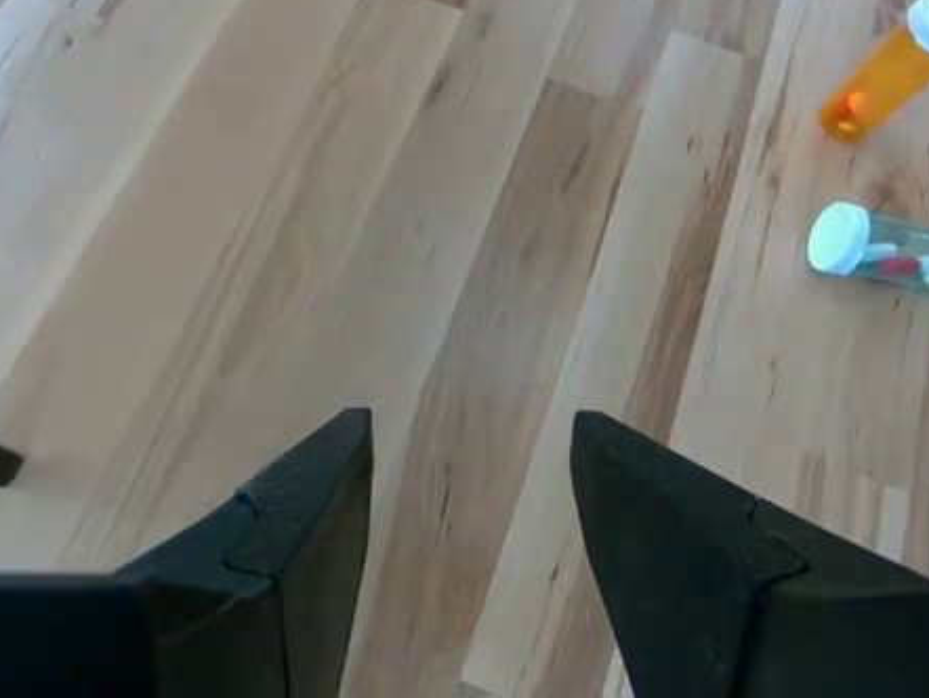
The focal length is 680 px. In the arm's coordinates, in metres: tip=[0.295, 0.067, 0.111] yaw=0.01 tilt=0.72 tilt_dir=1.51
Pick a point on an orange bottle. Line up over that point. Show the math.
Orange bottle: pixel (902, 64)
Spot straight below the gripper: (429, 518)
Error right in the picture: about 0.172 m
Error up in the picture: about 0.158 m
Picture right, in the arm's axes = (cos(yaw), sin(yaw)) = (cos(0.01), sin(0.01)) = (1.000, 0.010)
Picture up, in the arm's axes = (-sin(yaw), cos(yaw)) = (-0.010, 1.000)
Move = error right * picture right + error up * picture up = 0.172 * (1.000, 0.010) + 0.158 * (-0.010, 1.000) = (0.170, 0.160) m
Goal = tip + move = (0.295, 0.067) + (0.170, 0.160) = (0.465, 0.227) m
Length of the move = sqrt(0.170^2 + 0.160^2) = 0.233 m
Already lined up (within 0.02 m)? 0.233 >= 0.02, so no
